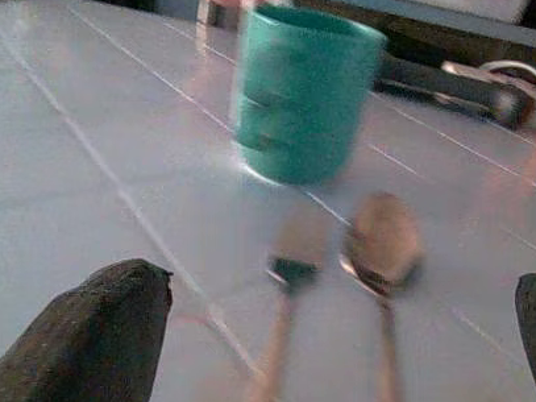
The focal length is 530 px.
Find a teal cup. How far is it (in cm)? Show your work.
Location: (308, 62)
Endpoints: (237, 81), (360, 112)
Size in pixels = sqrt((360 - 237)^2 + (112 - 81)^2) = 127 px
Physical size: about 7.3 cm
Distance from the camera = focal length * physical size / size in pixels = 530 * 7.3 / 127 = 30.5 cm
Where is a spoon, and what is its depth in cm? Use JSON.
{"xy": [382, 249], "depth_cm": 26.9}
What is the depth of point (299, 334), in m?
0.214
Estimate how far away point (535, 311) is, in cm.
9.4
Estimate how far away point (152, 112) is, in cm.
39.4
